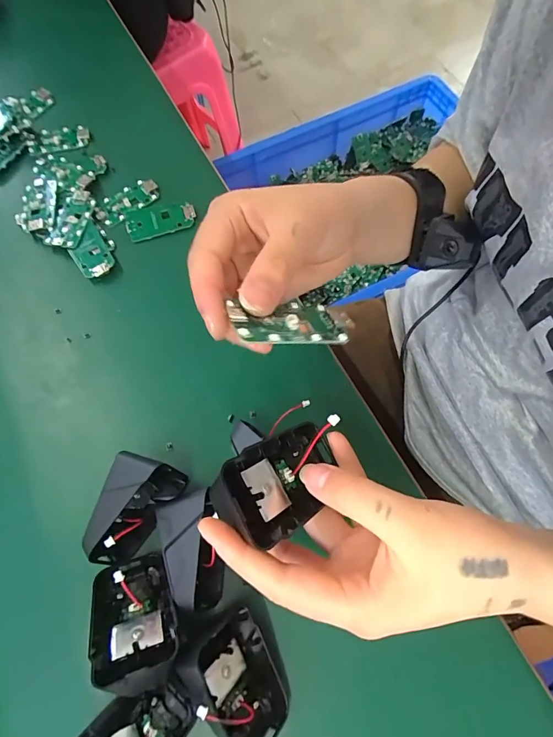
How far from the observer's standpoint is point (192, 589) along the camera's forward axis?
0.226m

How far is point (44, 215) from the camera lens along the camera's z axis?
37.0 cm

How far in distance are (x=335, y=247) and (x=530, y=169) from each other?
120mm

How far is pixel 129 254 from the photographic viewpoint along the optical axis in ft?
1.207

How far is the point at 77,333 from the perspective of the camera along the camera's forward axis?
13.13 inches

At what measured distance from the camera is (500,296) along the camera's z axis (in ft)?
1.052

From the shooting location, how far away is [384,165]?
32.51 inches

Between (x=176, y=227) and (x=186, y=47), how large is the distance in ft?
2.531

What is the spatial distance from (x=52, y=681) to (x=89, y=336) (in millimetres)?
240

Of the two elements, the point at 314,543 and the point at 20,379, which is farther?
the point at 20,379

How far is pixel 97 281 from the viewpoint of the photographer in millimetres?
352

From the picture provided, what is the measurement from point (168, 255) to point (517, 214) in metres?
0.280

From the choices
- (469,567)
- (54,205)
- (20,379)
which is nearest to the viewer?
(469,567)

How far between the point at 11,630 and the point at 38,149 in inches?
17.09

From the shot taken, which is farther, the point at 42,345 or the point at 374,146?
the point at 374,146

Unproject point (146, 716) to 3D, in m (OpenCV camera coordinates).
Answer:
(-0.074, 0.200, 0.229)

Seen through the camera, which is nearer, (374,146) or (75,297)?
(75,297)

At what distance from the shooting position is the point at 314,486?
19.9 centimetres

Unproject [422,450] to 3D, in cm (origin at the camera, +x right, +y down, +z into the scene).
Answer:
(13.6, 7.6, 37.2)

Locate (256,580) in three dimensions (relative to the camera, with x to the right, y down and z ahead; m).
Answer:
(-0.009, 0.094, 0.176)

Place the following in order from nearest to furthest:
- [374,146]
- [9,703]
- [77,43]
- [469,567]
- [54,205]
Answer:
[469,567] → [9,703] → [54,205] → [77,43] → [374,146]

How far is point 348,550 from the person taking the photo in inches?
8.37

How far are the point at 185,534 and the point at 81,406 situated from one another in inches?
5.45
